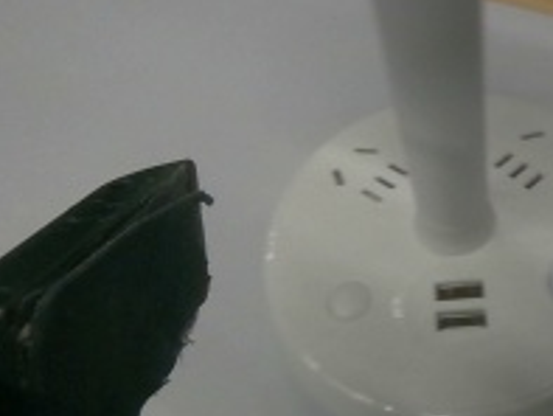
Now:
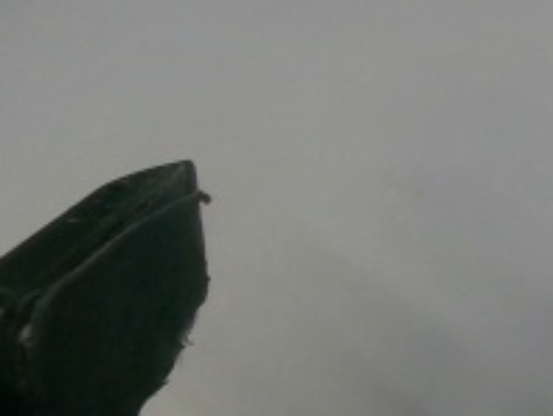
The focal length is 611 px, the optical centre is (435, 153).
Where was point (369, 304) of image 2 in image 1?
out of view
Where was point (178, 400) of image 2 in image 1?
out of view
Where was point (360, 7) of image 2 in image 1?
[63, 159]
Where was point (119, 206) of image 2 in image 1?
on the gripper
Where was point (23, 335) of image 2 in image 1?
on the gripper
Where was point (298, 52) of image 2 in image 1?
out of view
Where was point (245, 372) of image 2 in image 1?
out of view
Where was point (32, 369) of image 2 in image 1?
on the gripper
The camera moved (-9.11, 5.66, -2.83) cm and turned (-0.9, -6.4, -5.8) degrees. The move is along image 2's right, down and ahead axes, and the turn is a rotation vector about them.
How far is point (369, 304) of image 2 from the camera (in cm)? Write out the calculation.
Same point in image 1: out of view, so can't triangulate
Estimated depth ≈ 19.2 cm
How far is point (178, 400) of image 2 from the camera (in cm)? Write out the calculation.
Same point in image 1: out of view, so can't triangulate
Estimated depth ≈ 17.7 cm
